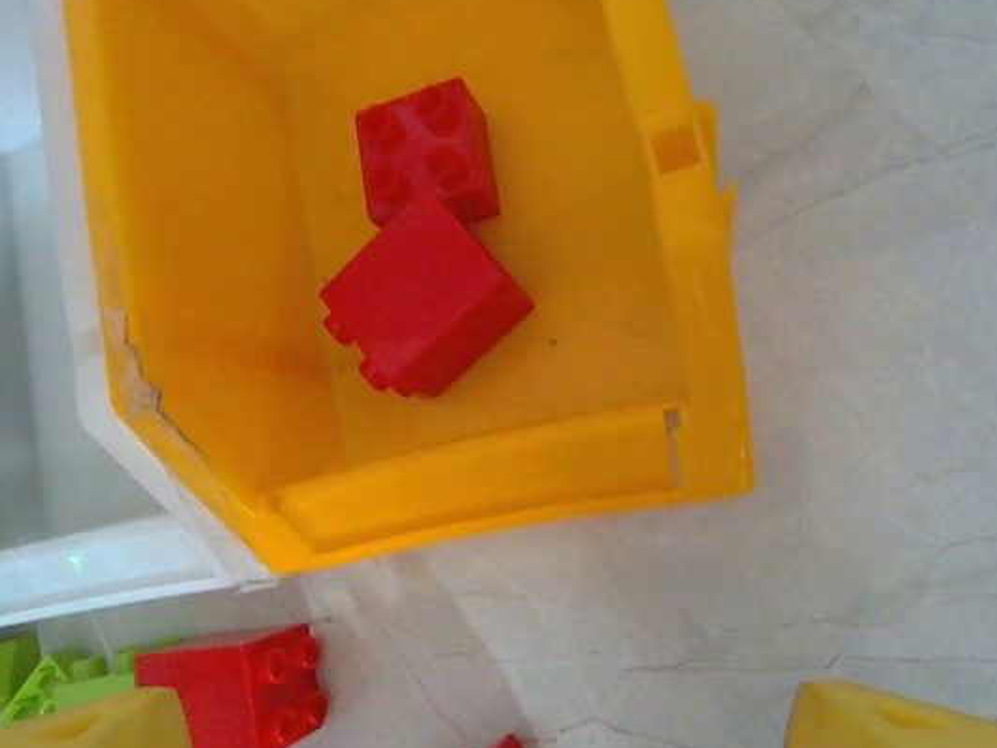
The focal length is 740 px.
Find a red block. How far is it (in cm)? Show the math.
Position in the image: (425, 140)
Edge pixels: (361, 166), (490, 146)
Span in the image = sqrt((490 - 361)^2 + (166 - 146)^2) = 131 px
Actual span ≈ 3.5 cm
Depth = focal length * actual span / span in the image = 740 * 3.5 / 131 = 19.8 cm
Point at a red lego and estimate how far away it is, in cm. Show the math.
Position in the image: (425, 299)
Edge pixels: (364, 246), (471, 364)
Span in the image = sqrt((471 - 364)^2 + (364 - 246)^2) = 159 px
Actual span ≈ 4.1 cm
Depth = focal length * actual span / span in the image = 740 * 4.1 / 159 = 19.1 cm
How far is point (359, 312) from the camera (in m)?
0.183
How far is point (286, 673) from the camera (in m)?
0.203
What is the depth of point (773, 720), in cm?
18.1
